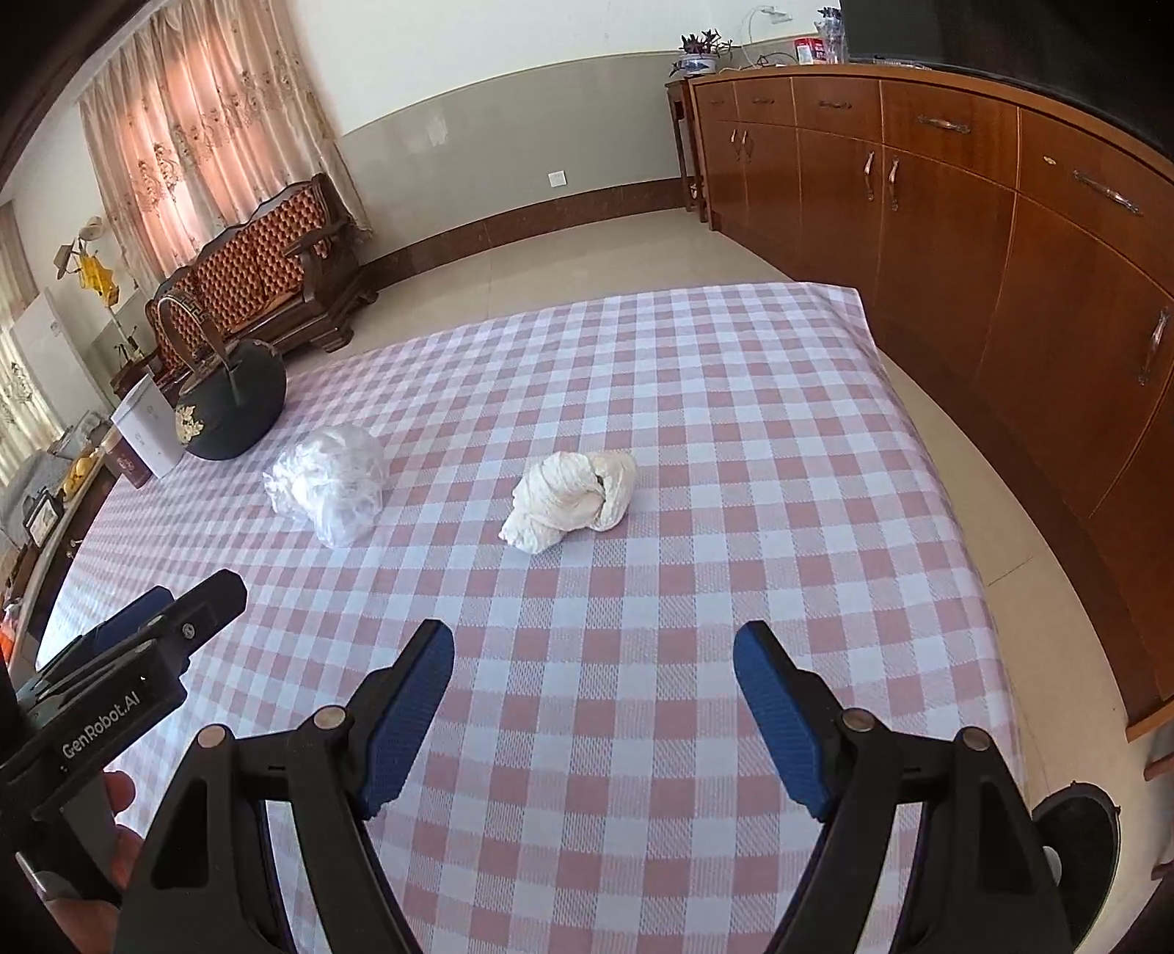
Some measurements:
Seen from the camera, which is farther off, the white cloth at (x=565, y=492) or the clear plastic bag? the clear plastic bag
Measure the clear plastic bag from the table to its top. around 2.1 in
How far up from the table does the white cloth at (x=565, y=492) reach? around 1.5 in
